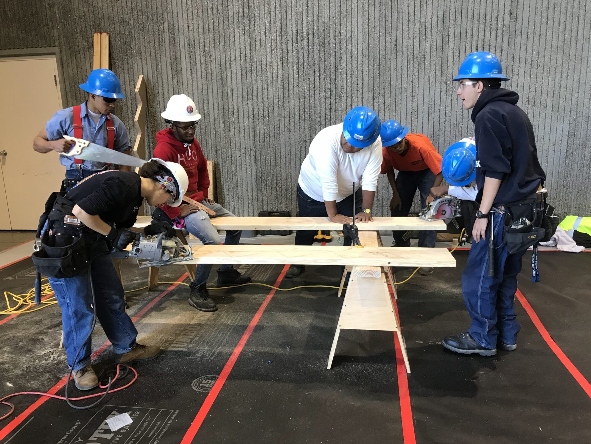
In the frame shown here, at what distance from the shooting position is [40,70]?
20.9 feet

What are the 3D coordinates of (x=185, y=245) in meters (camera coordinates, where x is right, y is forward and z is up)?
(-0.74, 2.87, -0.16)

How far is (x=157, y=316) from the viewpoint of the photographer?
3823mm

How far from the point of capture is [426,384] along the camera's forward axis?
2736 millimetres

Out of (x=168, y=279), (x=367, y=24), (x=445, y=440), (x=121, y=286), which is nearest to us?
(x=445, y=440)

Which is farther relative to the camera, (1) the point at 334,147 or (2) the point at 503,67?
(2) the point at 503,67

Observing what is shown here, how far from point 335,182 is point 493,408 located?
6.53 feet

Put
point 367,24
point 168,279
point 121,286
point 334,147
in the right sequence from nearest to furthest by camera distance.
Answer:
point 121,286, point 334,147, point 168,279, point 367,24

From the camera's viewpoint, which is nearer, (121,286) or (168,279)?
(121,286)

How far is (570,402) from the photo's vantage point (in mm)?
2531

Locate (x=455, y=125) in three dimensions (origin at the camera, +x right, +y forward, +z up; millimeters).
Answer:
(2174, 5796, 1310)

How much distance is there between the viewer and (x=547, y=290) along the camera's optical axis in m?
4.12

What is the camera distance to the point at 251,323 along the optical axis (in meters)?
3.65

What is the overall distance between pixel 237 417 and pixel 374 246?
4.86 ft

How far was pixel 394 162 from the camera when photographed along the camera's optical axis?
15.2 feet

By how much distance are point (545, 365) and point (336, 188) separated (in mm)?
2000

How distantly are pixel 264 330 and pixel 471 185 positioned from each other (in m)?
2.00

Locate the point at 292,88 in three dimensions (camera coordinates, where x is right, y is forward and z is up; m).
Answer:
(-0.04, 5.96, 1.87)

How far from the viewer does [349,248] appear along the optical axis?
3015 millimetres

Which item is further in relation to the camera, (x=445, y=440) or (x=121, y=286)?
(x=121, y=286)

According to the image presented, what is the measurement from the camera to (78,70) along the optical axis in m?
6.30

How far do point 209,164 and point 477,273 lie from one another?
4330mm

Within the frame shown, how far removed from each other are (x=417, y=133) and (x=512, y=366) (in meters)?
3.71
